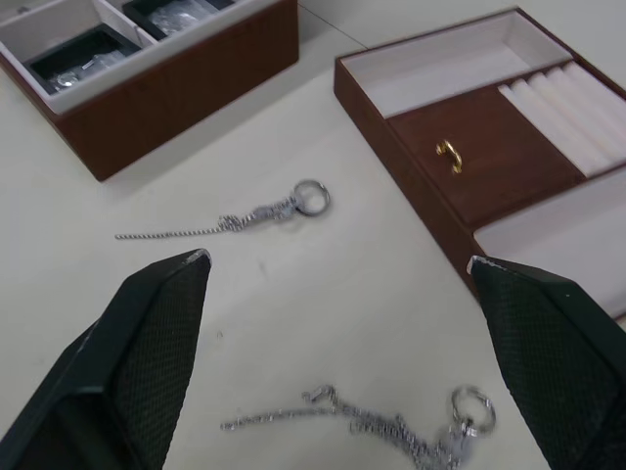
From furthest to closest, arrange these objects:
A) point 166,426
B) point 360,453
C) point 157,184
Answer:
point 157,184, point 360,453, point 166,426

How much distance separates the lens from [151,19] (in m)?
0.29

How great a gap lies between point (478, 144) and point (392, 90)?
0.09 m

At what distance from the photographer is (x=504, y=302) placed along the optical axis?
8.7cm

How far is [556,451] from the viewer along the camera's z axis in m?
0.07

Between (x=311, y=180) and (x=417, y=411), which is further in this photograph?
(x=311, y=180)

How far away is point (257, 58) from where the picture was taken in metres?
0.26

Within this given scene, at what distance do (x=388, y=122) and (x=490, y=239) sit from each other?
3.43 inches

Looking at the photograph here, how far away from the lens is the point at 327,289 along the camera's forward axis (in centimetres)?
19.7

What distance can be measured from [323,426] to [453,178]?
13.5 cm

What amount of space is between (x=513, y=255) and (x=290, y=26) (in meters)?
0.21

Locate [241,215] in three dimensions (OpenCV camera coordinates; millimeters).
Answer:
(-40, -10, 221)

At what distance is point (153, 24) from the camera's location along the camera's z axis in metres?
0.28

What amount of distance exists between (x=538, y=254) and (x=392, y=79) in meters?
0.15

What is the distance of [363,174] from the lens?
235mm

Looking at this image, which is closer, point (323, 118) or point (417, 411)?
point (417, 411)

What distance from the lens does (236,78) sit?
0.26m

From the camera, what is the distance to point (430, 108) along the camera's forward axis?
0.22 metres

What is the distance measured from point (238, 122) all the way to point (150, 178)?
6.9 cm

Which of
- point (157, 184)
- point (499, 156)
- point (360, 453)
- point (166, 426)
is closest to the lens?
point (166, 426)

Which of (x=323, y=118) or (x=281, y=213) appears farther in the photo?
(x=323, y=118)

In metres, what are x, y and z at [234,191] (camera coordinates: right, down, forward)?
(-0.046, -0.025, 0.230)

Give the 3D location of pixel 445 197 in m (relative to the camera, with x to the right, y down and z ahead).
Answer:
(0.068, -0.018, 0.192)
